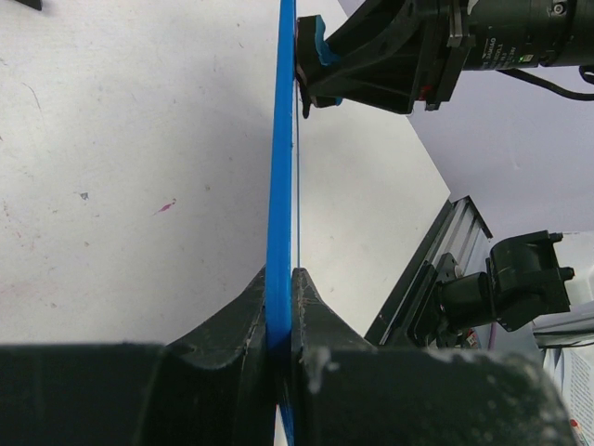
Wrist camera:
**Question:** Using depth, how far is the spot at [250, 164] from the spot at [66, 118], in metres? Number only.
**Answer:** 0.151

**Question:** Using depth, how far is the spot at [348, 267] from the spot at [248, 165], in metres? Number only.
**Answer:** 0.145

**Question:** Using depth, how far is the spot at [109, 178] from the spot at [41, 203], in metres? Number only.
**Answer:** 0.046

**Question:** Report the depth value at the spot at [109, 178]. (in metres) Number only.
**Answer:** 0.264

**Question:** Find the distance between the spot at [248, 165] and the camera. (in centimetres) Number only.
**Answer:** 36.3

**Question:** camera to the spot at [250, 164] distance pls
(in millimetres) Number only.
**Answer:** 365

